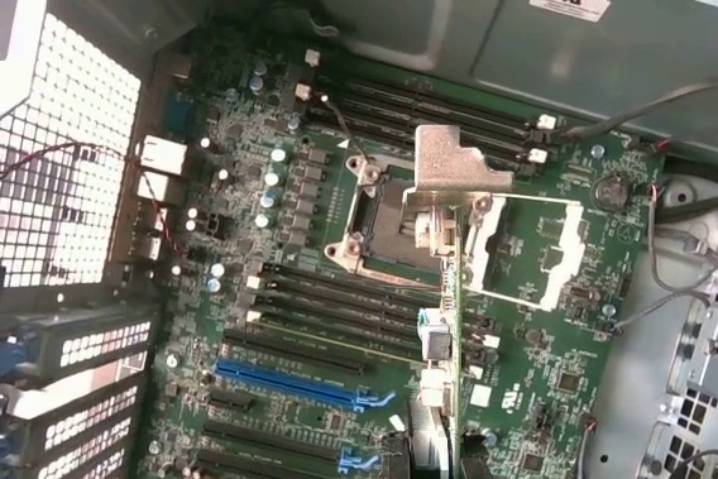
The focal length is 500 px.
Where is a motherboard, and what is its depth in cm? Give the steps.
Position in the image: (301, 284)
Edges: (172, 262), (606, 356)
Apparent span = √((606 - 172)² + (356 - 262)²) = 444 px
Physical span ≈ 28.3 cm
Distance = focal length · physical span / apparent span = 500 · 28.3 / 444 = 31.9 cm
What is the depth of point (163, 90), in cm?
28.5
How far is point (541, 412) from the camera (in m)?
0.318
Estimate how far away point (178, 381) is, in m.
0.319
